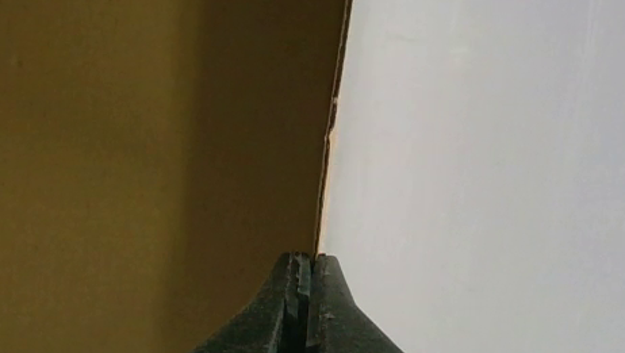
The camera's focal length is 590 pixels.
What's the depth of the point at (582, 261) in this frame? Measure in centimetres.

56.4

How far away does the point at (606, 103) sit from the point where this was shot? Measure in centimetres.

53.6

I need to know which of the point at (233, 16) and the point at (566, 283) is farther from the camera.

point at (566, 283)

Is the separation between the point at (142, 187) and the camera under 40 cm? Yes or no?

yes

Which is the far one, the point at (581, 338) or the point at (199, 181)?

point at (581, 338)

